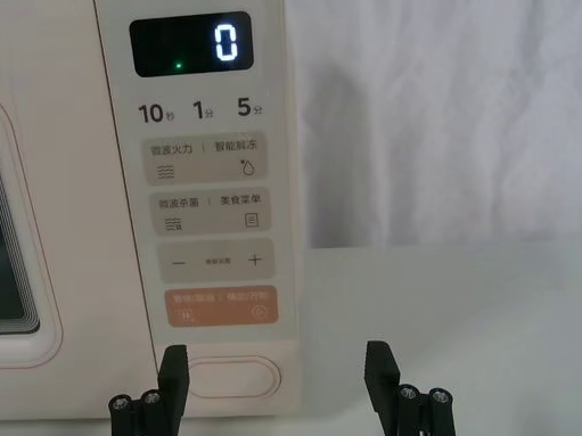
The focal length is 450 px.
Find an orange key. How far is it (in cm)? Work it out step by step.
Pixel: (219, 305)
Opposite edges: (166, 308), (277, 304)
Size in the image = √((277 - 166)² + (308 - 304)²) = 111 px
Real size ≈ 5.8 cm
Distance = focal length · real size / size in the image = 450 · 5.8 / 111 = 23.5 cm
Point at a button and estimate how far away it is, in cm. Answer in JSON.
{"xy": [229, 379], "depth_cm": 25.1}
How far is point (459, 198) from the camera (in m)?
0.556
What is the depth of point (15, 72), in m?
0.201
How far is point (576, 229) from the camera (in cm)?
55.3
